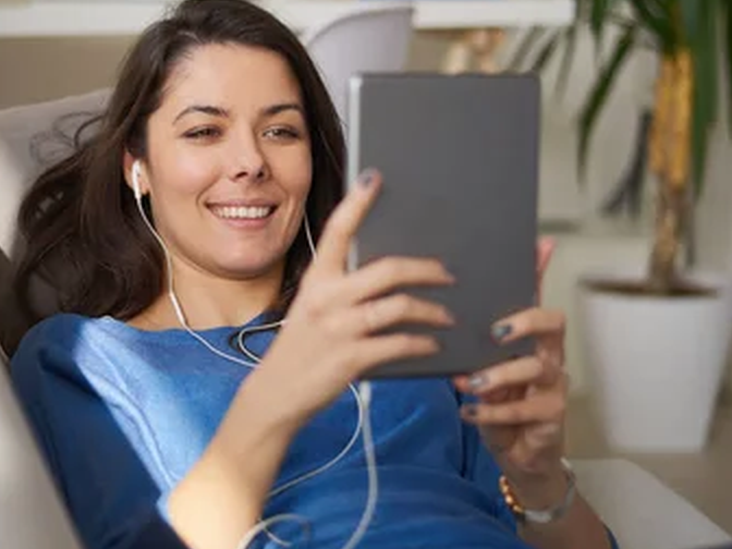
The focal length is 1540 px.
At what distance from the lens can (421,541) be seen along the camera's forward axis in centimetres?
123

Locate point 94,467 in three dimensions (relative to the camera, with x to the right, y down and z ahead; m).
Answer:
(-0.23, 0.16, 1.29)

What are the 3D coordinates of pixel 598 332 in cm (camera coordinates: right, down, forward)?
(47, 12, 319)

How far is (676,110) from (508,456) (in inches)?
79.0

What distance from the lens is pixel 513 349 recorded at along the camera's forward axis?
1126 mm

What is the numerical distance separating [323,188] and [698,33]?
5.56ft

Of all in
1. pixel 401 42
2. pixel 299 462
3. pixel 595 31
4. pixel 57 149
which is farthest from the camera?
pixel 595 31

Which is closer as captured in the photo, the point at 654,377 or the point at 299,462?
the point at 299,462

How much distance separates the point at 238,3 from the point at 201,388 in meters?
0.38

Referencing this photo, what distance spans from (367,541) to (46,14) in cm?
169

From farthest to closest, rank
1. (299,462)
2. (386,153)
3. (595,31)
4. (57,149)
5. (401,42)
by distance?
(595,31) > (401,42) > (57,149) > (299,462) > (386,153)

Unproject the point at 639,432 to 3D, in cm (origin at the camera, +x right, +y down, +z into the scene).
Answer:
(56, 32, 321)

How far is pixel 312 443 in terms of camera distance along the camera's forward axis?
134cm

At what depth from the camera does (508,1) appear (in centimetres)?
298

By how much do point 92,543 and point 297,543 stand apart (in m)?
0.16

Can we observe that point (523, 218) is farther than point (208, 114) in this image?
No

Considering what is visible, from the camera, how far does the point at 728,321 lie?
319 centimetres

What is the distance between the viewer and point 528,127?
1.08m

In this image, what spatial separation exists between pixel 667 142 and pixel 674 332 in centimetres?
39

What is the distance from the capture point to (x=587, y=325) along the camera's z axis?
3229mm

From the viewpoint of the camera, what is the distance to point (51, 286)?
1.56m

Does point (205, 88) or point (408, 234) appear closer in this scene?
point (408, 234)

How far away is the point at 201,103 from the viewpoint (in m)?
1.39
